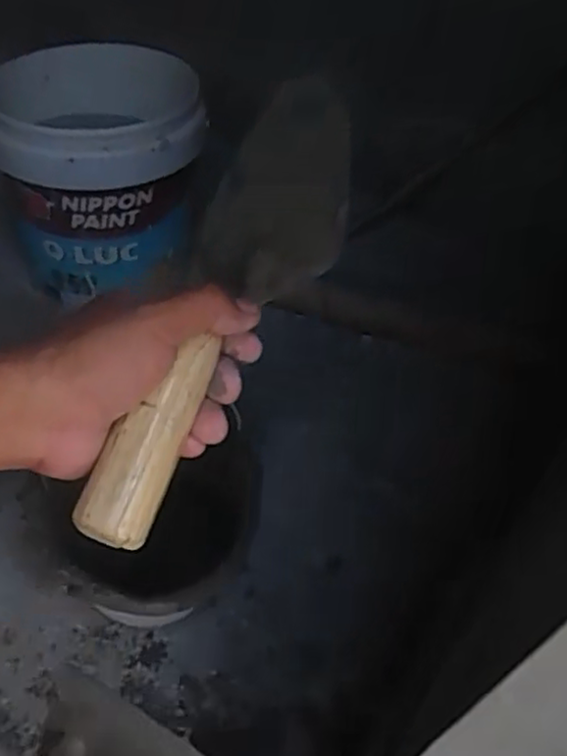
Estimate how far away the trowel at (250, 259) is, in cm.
32.6
